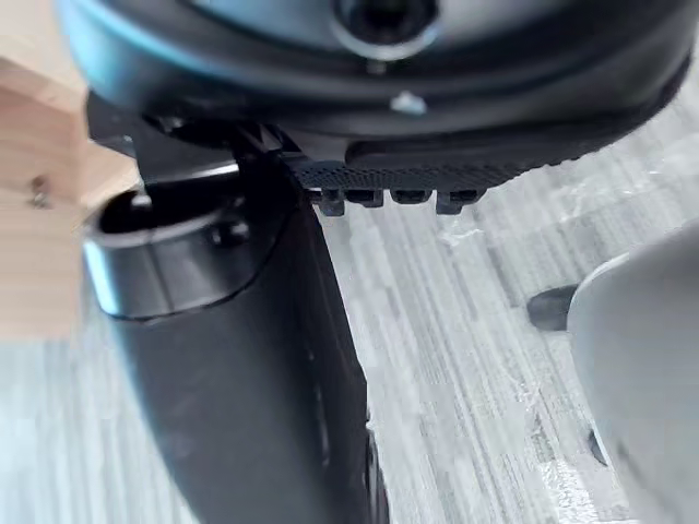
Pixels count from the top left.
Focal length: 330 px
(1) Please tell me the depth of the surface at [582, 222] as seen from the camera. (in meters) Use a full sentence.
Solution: The estimated depth of the surface at [582, 222] from the camera is 0.524 m.
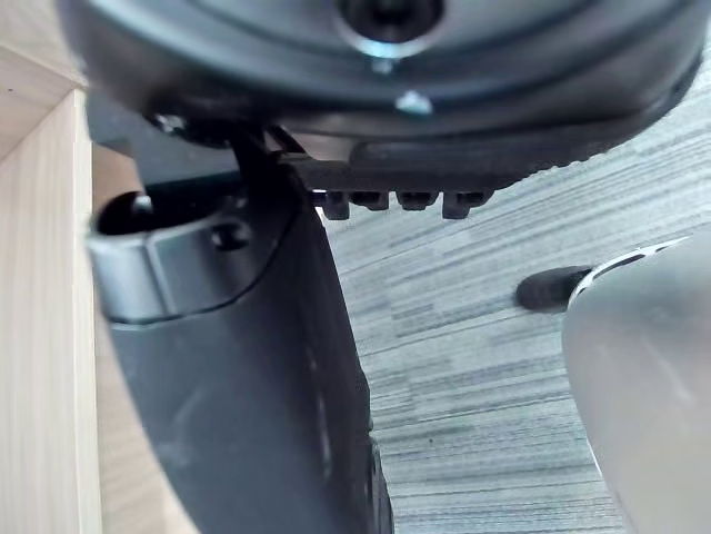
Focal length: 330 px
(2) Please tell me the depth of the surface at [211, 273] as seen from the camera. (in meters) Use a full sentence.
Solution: The estimated depth of the surface at [211, 273] from the camera is 0.044 m.
